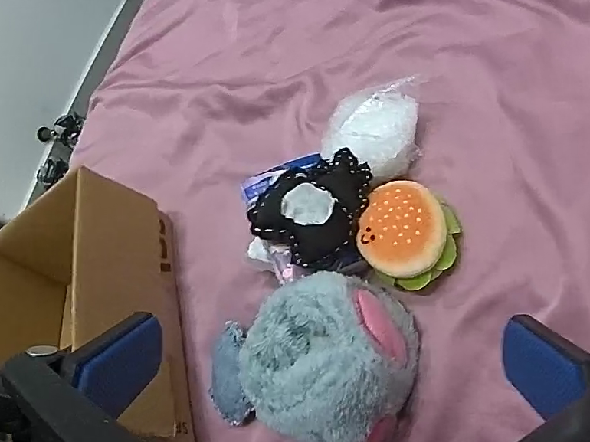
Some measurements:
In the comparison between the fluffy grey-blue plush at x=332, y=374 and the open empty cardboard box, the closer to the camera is the fluffy grey-blue plush.
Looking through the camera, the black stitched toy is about 30 centimetres away.
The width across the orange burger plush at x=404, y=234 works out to 5 centimetres.
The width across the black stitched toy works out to 5 centimetres.
